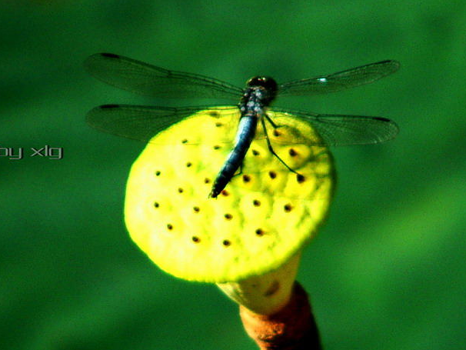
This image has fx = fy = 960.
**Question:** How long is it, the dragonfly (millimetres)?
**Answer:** approximately 72 mm

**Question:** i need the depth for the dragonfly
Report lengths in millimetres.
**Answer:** approximately 239 mm

